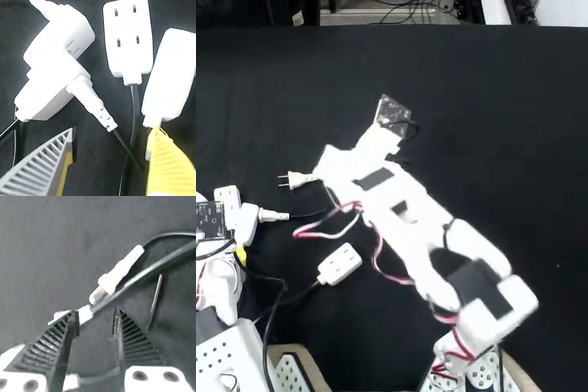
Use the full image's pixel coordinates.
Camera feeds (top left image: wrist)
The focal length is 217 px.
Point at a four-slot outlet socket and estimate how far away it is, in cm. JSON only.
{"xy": [128, 33], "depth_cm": 14.0}
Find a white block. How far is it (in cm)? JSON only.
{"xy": [174, 79], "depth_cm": 11.7}
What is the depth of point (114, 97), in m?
0.152
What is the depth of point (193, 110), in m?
0.137
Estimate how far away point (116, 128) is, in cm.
14.2
